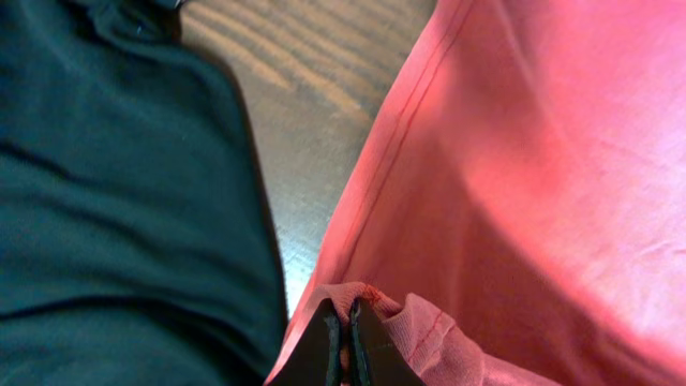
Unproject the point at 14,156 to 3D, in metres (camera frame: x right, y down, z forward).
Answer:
(-0.187, -0.021, 0.195)

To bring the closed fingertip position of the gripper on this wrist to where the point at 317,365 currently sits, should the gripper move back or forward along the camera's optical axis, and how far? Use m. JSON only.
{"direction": "back", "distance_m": 0.035}

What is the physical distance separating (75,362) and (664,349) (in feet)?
1.063

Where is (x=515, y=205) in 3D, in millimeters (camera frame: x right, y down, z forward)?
(93, 7, 190)

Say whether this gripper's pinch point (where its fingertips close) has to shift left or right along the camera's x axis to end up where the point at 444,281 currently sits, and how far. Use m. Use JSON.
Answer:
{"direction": "right", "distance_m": 0.054}

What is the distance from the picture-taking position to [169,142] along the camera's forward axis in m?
0.192

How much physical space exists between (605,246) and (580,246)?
0.044 feet

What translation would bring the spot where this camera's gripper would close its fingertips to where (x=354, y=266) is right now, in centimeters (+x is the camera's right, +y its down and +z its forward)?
(0.6, 0.6, 9.3)

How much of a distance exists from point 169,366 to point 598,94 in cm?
28.2

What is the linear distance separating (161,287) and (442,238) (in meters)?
0.159

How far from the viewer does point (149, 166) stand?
0.644 ft

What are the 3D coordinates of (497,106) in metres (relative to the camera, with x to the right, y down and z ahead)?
(0.085, -0.048, 0.193)

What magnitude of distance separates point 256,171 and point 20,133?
13.5cm

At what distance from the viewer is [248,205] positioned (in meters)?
0.194

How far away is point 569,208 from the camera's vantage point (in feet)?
0.621

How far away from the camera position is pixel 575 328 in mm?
186

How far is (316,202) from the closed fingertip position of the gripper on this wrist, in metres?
0.108

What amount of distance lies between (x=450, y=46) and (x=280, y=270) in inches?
6.25

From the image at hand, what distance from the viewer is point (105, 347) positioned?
194 millimetres

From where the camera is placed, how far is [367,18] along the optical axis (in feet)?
0.653

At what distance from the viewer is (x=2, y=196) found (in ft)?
0.638

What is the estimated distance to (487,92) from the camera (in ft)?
0.635
